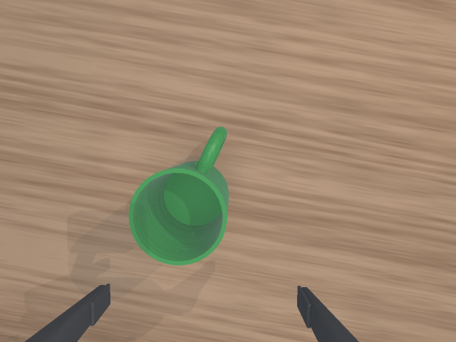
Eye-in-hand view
Input: How far does the arm still need to advance before the fingertips are even with the mug at (182, 209)?
A: 11.7 inches B: 5.5 inches C: 8.0 inches
Output: B
Input: what's the side-to-side gap from the fingers to the surface at (35, 70)
A: left 6.8 inches B: right 6.8 inches
Output: A
Input: Under 4 inches from my fingertips to the surface at (211, 338)?
A: Yes B: No
Output: B
Input: Looking at the gripper, is the mug at (182, 209) off to its left or its right?
A: right B: left
Output: B
Input: How far is it, along the gripper's heading, from the fingertips to the surface at (355, 112)?
A: 2.6 inches B: 5.4 inches C: 0.6 inches D: 1.2 inches
Output: B
